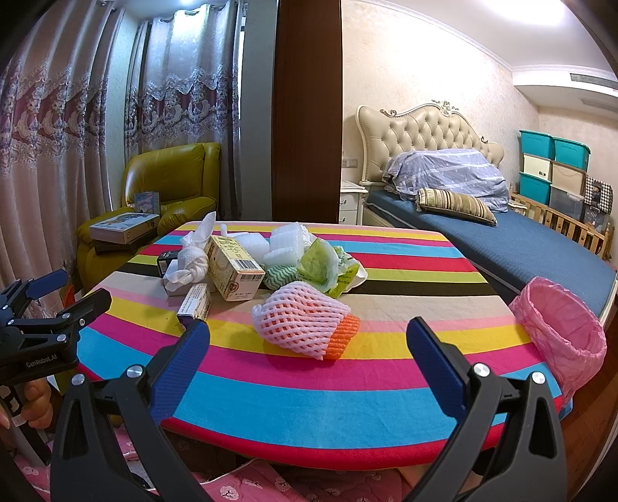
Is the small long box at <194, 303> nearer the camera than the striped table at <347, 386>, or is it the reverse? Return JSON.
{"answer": "striped table"}
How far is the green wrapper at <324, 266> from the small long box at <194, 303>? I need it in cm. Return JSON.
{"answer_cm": 18.6}
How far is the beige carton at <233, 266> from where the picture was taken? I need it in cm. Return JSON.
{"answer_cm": 31.1}
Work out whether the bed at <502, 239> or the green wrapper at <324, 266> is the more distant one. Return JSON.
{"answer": "bed"}
